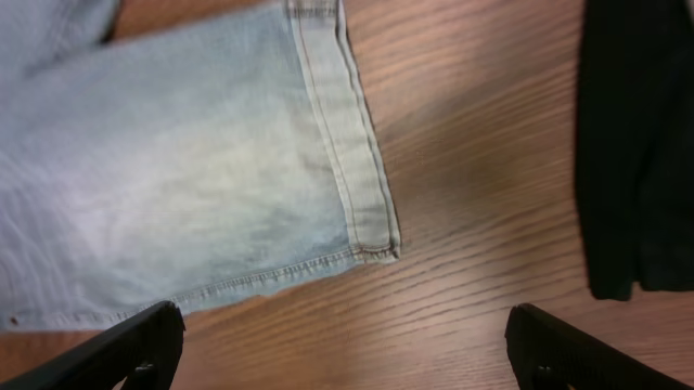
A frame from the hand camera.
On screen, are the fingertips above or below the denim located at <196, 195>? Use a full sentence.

The fingertips appear below the denim located at <196, 195> in the camera image.

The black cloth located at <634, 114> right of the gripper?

Yes.

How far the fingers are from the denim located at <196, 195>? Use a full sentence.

The denim located at <196, 195> lies roughly 9.7 inches from the fingertips.

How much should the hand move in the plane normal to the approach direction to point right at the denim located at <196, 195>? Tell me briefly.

Move 5.1 inches to the left and 2.2 inches down.

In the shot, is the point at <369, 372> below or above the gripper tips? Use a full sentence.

In the shot, the point at <369, 372> is below the gripper tips.

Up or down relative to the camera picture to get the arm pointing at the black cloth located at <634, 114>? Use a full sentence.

Judging by the wrist camera, the tool tip reaches alignment with the black cloth located at <634, 114> by moving up.

